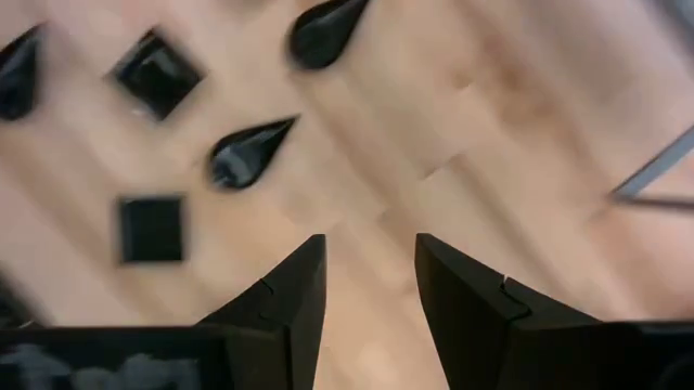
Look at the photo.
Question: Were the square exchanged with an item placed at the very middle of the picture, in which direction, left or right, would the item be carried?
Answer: Left

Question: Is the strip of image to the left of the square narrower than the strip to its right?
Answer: Yes

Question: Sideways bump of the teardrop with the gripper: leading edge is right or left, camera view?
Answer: Left

